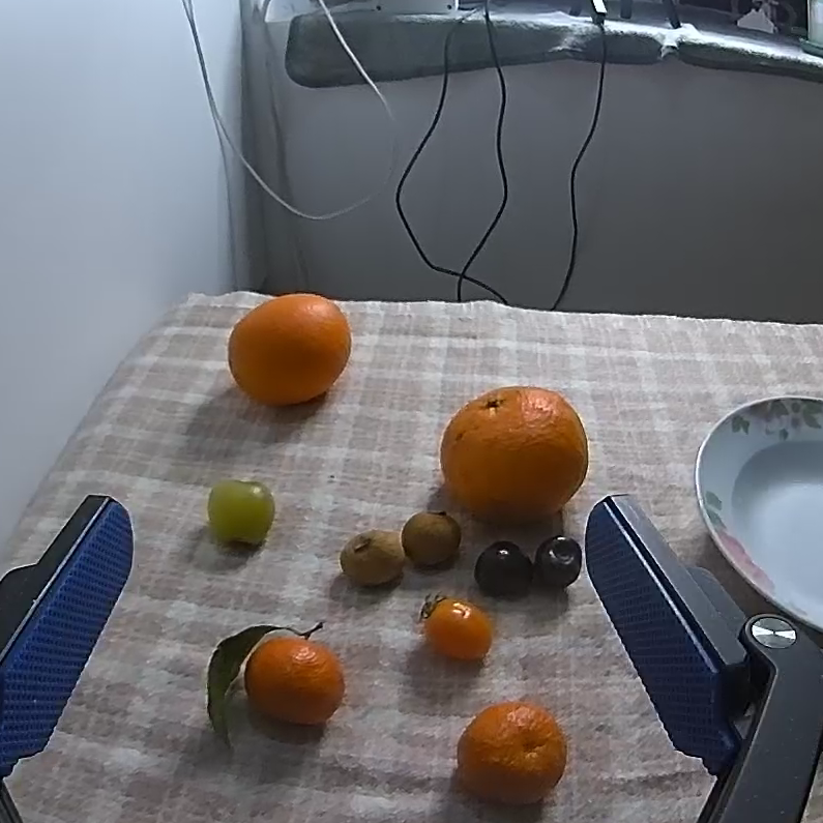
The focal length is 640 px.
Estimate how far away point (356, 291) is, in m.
0.802
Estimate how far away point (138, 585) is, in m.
0.279
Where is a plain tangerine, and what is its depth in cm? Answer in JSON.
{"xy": [511, 751], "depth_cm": 17.6}
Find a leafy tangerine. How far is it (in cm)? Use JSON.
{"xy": [294, 678], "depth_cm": 20.8}
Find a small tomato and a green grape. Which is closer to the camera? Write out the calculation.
Small tomato: at (458, 626), depth ≈ 23.8 cm
Green grape: at (240, 512), depth ≈ 29.7 cm
Compare the depths: 23.8 < 29.7
Closer to the camera: small tomato
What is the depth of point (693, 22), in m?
1.011
